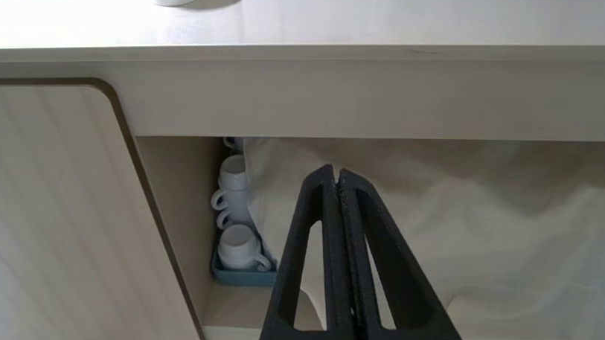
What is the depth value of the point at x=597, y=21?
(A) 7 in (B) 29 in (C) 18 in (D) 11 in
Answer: C
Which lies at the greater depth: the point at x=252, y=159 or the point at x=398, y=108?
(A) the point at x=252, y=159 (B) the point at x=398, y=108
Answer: A
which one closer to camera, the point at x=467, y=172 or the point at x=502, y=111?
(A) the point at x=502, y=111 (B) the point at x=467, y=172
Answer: A
